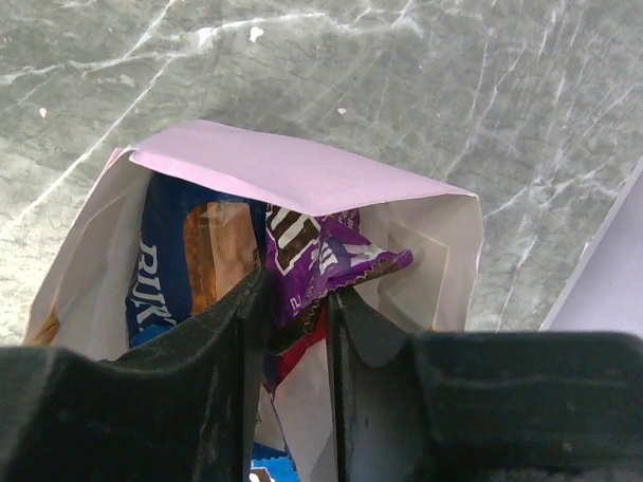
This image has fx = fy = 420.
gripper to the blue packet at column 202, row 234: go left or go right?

From what I can see, left.

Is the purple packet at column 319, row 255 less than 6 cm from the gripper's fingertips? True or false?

True.

